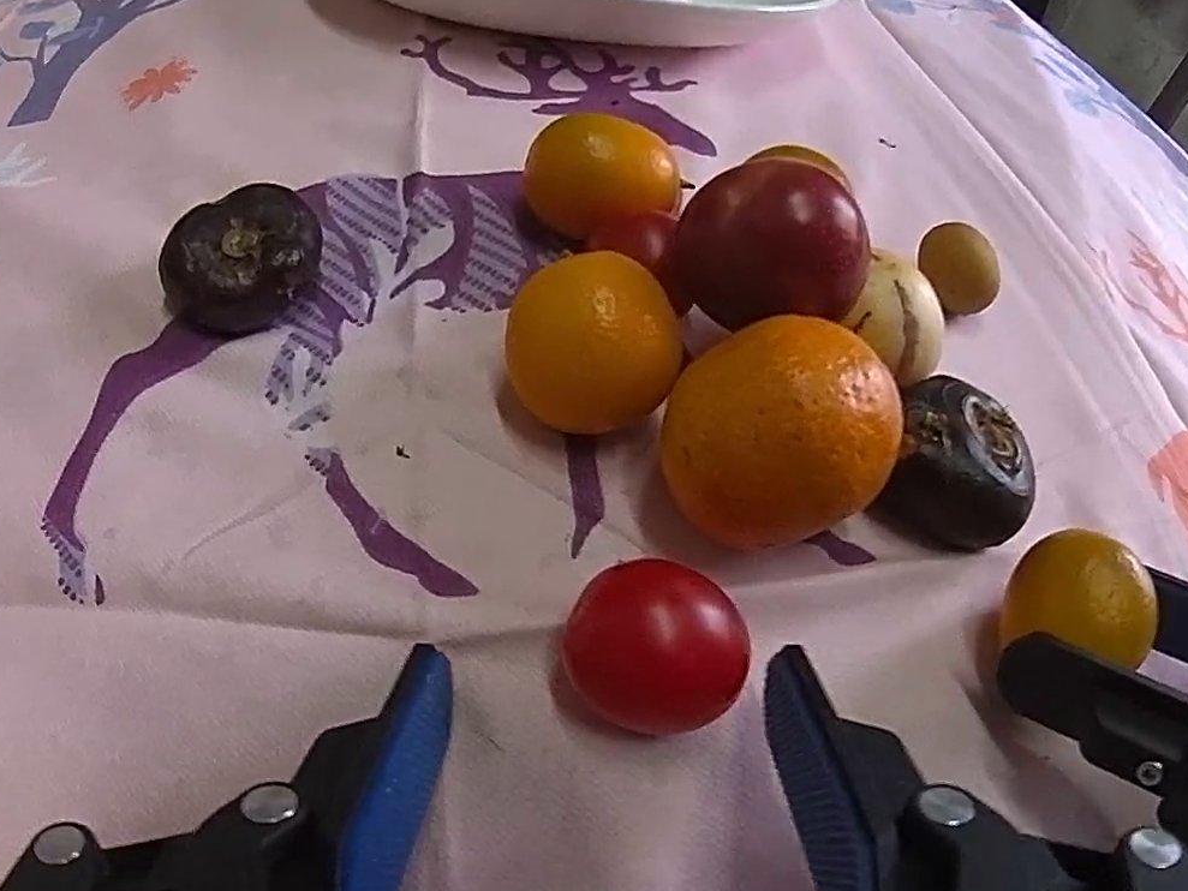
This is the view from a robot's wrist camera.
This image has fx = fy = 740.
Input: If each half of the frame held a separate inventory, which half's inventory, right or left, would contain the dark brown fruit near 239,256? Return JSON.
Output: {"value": "left"}
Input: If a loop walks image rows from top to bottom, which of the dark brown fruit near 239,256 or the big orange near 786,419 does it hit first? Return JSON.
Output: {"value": "the dark brown fruit"}
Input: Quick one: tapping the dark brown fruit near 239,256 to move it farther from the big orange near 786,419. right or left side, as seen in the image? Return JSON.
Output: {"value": "right"}
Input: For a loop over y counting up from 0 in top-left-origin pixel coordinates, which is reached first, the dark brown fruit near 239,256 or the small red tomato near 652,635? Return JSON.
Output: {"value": "the dark brown fruit"}
